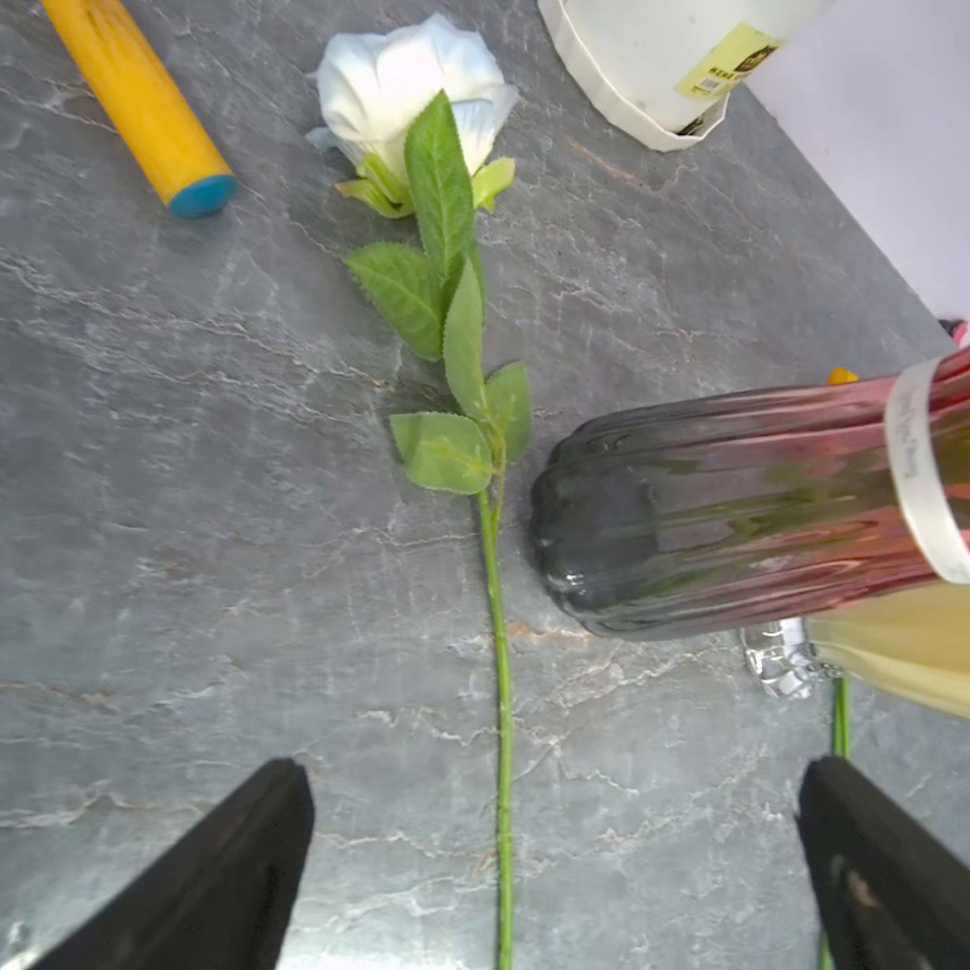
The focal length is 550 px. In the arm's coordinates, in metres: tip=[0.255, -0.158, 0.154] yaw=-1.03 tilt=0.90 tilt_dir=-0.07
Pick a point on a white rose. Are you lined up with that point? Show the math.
White rose: at (415, 75)
Spot straight below the gripper: (326, 693)
Error right in the picture: about -0.002 m
Error up in the picture: about 0.212 m
Picture right, in the arm's axes = (cos(yaw), sin(yaw)) = (cos(-1.03), sin(-1.03)) = (0.515, -0.857)
Picture up, in the arm's axes = (-sin(yaw), cos(yaw)) = (0.857, 0.515)
Move = error right * picture right + error up * picture up = -0.002 * (0.515, -0.857) + 0.212 * (0.857, 0.515) = (0.181, 0.111) m
Target = tip + move = (0.255, -0.158) + (0.181, 0.111) = (0.436, -0.047) m
Distance to move = sqrt(0.181^2 + 0.111^2) = 0.212 m
Lined up (within 0.02 m)? 0.212 >= 0.02, so no
